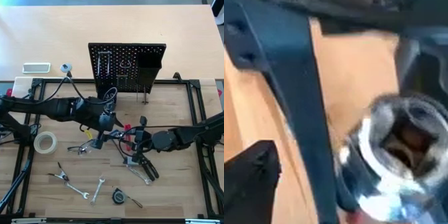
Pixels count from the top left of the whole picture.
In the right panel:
Question: How much depth separates the socket at (398, 155) from the spot at pixel (232, 16) (centimeters)?
Answer: 3.7 cm

Question: depth from camera for the spot at pixel (291, 219)
Give it in centimeters.
Answer: 38.9 cm

Question: i need the depth for the spot at pixel (407, 168)
Give it in centimeters.
Answer: 9.5 cm

Question: Camera-to-spot at pixel (264, 156) range (centimeters)?
Answer: 9.2 cm

Question: Give me the depth of the spot at pixel (325, 178). Give it in centimeters.
Answer: 13.5 cm

